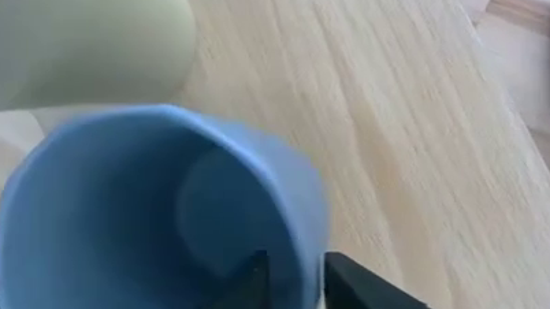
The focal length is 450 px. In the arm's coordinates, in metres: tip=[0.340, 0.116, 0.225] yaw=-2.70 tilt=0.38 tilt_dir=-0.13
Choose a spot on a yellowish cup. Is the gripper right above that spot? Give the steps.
Yellowish cup: at (21, 18)
Going straight down, the gripper lands at: (354, 208)
Error right in the picture ≈ -0.063 m
Error up in the picture ≈ 0.059 m
Picture right, in the arm's axes = (cos(yaw), sin(yaw)) = (cos(-2.70), sin(-2.70)) = (-0.904, -0.427)
Picture up, in the arm's axes = (-sin(yaw), cos(yaw)) = (0.427, -0.904)
Move = error right * picture right + error up * picture up = -0.063 * (-0.904, -0.427) + 0.059 * (0.427, -0.904) = (0.082, -0.026) m
New position = tip + move = (0.340, 0.116) + (0.082, -0.026) = (0.422, 0.090) m
Distance to move = sqrt(0.082^2 + (-0.026)^2) = 0.086 m
Lined up (within 0.02 m)? 0.086 >= 0.02, so no
